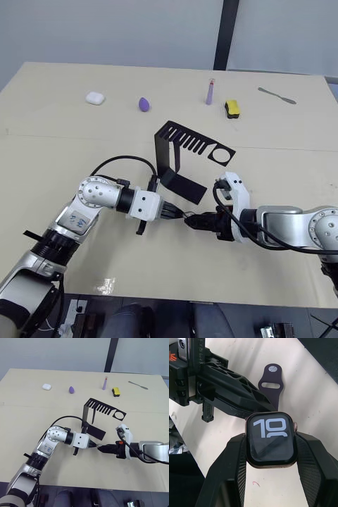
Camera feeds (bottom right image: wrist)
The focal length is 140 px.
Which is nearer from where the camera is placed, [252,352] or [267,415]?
[267,415]

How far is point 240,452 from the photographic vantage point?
74mm

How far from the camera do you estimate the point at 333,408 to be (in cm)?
12.8

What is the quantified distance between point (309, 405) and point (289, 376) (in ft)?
0.149

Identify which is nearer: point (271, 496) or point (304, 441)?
point (304, 441)

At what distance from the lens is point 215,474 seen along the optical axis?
0.062m

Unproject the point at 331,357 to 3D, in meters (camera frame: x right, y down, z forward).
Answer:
(0.077, -0.064, 0.132)

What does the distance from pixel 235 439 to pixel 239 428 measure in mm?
117

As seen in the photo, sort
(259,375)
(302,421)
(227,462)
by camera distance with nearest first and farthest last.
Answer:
(227,462) < (302,421) < (259,375)

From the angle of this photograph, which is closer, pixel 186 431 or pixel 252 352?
pixel 252 352

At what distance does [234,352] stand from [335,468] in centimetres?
24.2

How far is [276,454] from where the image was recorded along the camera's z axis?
0.278 ft

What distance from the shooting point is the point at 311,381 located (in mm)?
145

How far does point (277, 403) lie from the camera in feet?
0.504

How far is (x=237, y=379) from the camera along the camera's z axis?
10.8 cm

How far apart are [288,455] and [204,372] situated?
0.092 metres

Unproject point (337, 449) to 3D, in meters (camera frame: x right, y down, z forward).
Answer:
(0.074, 0.024, 0.121)

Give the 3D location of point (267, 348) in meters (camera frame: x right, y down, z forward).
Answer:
(0.020, -0.104, 0.193)

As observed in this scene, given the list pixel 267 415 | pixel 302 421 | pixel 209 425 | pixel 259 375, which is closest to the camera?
pixel 267 415

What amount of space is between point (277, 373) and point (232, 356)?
11.9 cm

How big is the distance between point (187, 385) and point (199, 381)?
0.035ft

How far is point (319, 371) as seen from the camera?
14.1 centimetres

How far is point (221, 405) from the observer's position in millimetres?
114
